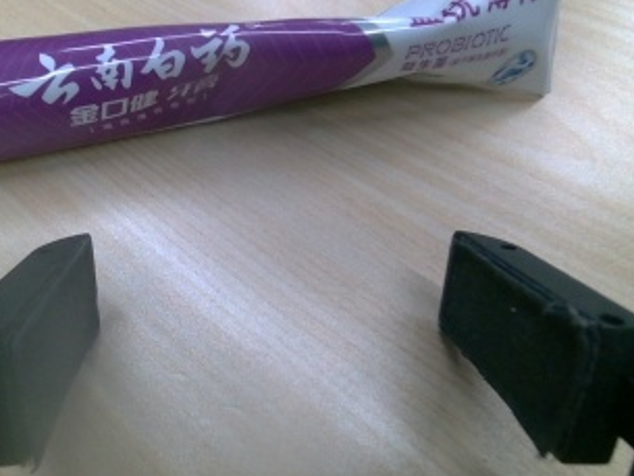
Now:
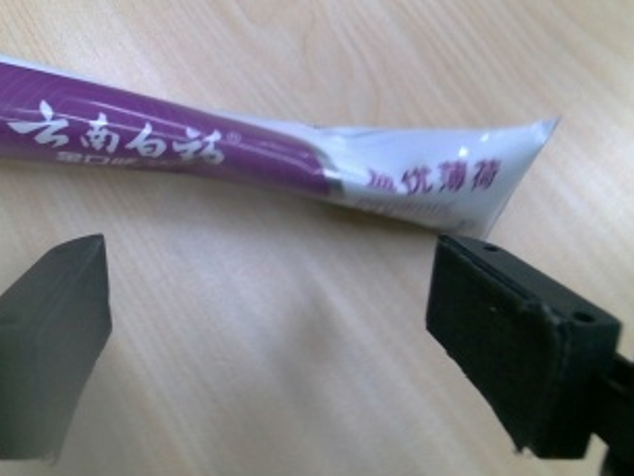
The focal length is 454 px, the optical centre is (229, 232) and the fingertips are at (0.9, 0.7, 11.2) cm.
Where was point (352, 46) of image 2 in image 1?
out of view
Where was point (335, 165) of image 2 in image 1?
[375, 23]
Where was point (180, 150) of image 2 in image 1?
[201, 55]
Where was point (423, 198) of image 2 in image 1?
[474, 24]
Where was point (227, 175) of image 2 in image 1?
[257, 80]
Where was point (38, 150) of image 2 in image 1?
[50, 116]
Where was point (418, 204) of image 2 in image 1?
[472, 35]
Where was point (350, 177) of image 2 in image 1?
[393, 27]
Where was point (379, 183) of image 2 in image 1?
[423, 21]
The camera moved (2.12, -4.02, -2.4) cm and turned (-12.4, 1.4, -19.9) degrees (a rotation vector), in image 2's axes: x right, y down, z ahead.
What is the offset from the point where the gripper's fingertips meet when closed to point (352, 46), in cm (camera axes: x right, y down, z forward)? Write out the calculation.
Same point in image 1: out of view, so can't triangulate
Depth ≈ 16.8 cm
Right of the camera = (x - centre x) · depth / focal length = (352 - 229) · 16.8 / 454 = 4.6 cm
Down from the camera = (y - centre y) · depth / focal length = (46 - 232) · 16.8 / 454 = -6.9 cm
Offset = (right, down, depth) - fingertips = (4.6, -6.9, 16.8) - (0.9, 0.7, 11.2) = (3.7, -7.6, 5.6) cm
Would closing now pinch that exact spot? no
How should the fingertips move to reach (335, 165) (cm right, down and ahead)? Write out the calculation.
Same point in image 1: (375, 23)
Lens distortion: small
With the camera's turn undone = (375, 23) rotated by (12.4, -1.4, 19.9) degrees = (467, -35)
Parallax in y = -35 - 165 = -200 px
Pixels from centre = -35 - 232 = -267 px
Depth = (focal length · move down - pixels from centre · move ahead) / parallax = (454 · (-4.02) - (-267) · (-2.4)) / (-200) = (-1825.08 - 640.8) / (-200) = -2465.88 / (-200) = 12.3 cm
Right of the camera = (x - centre x) · depth / focal length = (335 - 229) · 12.3 / 454 = 2.9 cm
Down from the camera = (y - centre y) · depth / focal length = (165 - 232) · 12.3 / 454 = -1.8 cm
Offset = (right, down, depth) - fingertips = (2.9, -1.8, 12.3) - (0.9, 0.7, 11.2) = (2.0, -2.5, 1.1) cm
Would closing now pinch that exact spot? no
